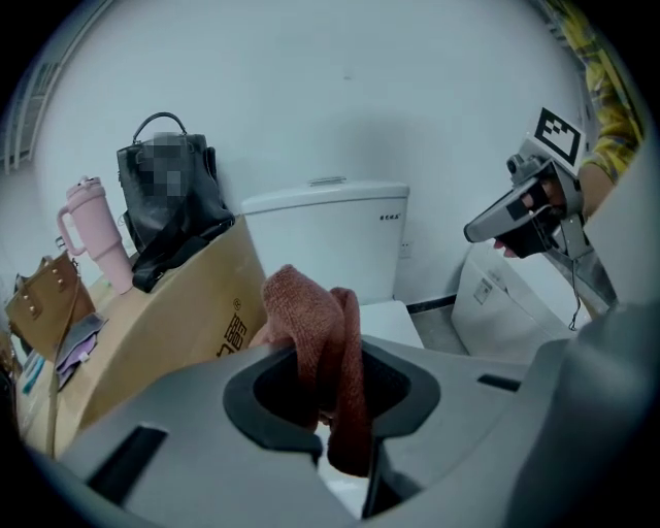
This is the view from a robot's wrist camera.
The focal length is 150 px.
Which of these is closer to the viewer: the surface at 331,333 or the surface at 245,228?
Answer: surface at 331,333
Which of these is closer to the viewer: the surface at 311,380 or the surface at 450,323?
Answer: surface at 311,380
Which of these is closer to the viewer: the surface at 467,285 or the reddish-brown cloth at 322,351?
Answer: reddish-brown cloth at 322,351
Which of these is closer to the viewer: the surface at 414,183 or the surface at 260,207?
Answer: surface at 260,207
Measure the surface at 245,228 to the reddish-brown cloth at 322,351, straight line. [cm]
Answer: 50.8
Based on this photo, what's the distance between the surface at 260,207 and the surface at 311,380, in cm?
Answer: 29.6
